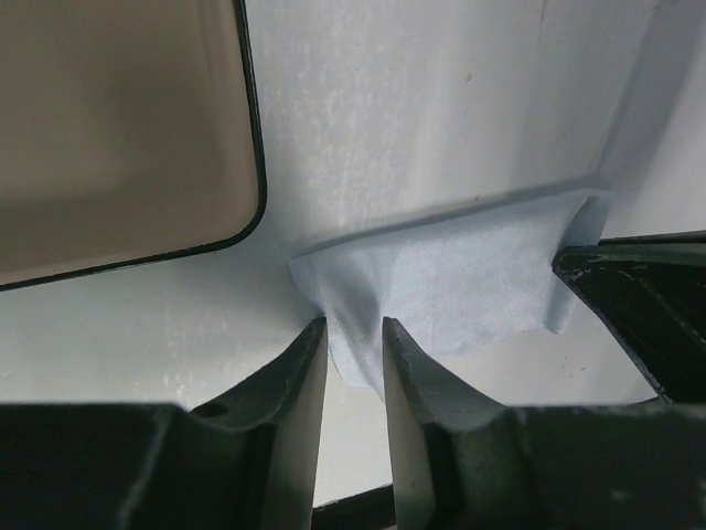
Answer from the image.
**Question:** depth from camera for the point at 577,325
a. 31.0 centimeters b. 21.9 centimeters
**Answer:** b

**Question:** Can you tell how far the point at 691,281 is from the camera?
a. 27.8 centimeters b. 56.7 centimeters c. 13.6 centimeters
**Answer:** c

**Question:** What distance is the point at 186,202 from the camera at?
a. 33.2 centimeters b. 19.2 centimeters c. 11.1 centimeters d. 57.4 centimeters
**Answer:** c

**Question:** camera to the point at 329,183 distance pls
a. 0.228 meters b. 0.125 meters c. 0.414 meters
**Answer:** b

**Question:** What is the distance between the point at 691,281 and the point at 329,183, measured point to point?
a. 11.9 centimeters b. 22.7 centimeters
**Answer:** a

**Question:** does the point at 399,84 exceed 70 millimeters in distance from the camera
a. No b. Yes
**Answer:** b

